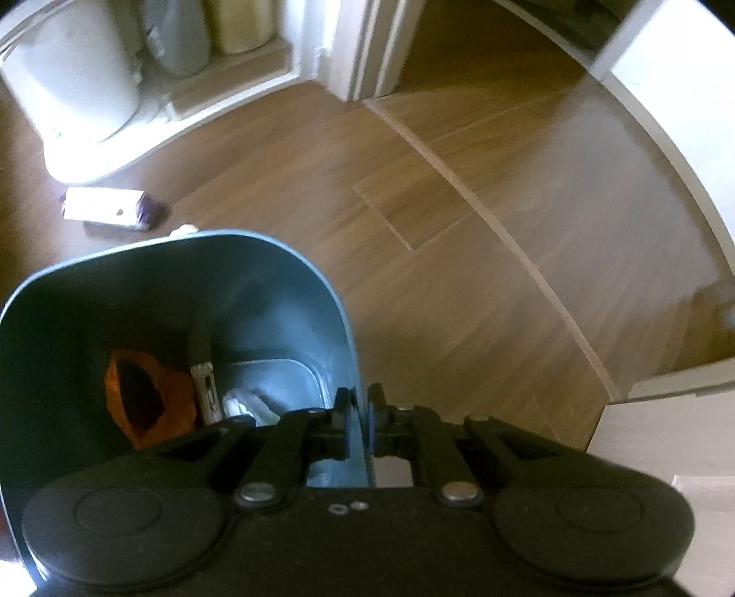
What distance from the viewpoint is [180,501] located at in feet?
0.18

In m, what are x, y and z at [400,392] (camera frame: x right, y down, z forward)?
(0.052, 0.051, 0.410)

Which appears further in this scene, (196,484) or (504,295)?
(504,295)

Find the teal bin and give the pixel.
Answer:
(193, 294)

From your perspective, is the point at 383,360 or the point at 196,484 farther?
the point at 383,360

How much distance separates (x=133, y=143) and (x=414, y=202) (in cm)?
47.7

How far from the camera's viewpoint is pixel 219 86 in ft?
1.46

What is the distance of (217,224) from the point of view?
42.9cm

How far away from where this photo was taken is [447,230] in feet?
1.52

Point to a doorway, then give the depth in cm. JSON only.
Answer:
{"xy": [459, 55], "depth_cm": 57.1}

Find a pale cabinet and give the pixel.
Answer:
(665,436)

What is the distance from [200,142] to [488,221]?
1.514ft

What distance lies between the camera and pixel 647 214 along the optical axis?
0.57 metres

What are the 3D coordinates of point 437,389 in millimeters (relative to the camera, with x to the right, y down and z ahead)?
(97, 48, 417)

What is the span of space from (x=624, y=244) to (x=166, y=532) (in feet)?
2.52

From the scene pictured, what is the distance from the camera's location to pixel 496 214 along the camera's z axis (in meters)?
0.48

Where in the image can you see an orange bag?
(152, 404)

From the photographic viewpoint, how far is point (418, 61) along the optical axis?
542 mm

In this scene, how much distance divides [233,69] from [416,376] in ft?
1.87

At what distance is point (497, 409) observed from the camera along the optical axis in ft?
1.38

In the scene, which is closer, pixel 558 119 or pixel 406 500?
pixel 406 500
